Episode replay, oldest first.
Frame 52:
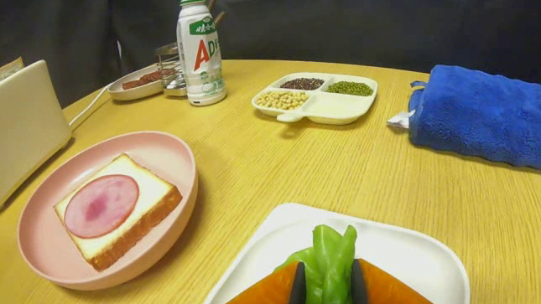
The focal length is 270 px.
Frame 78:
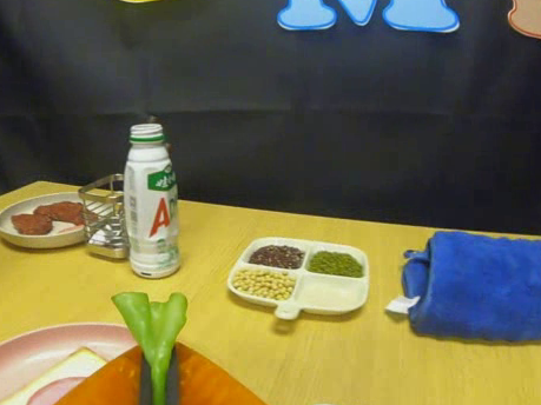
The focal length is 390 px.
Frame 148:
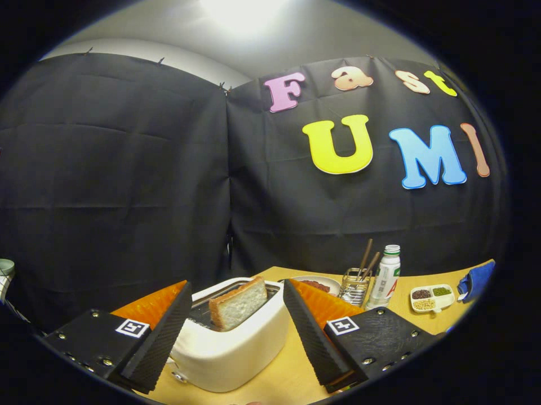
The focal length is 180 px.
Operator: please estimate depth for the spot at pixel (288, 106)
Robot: 92.6 cm
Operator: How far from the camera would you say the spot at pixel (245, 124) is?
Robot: 103.8 cm
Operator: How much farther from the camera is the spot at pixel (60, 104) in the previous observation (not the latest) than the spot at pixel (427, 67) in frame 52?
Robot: 20.8 cm
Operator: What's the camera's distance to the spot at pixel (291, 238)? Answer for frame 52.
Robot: 18.3 cm
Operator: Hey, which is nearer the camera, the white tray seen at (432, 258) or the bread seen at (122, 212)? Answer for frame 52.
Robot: The white tray
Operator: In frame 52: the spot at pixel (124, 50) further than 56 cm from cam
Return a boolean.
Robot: True
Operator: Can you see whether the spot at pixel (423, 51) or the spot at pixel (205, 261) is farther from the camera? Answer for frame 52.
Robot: The spot at pixel (423, 51)
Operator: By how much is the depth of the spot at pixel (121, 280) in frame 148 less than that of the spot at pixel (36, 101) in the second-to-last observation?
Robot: 31.8 cm
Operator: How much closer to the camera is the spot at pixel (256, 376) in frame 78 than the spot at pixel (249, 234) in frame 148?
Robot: 65.4 cm
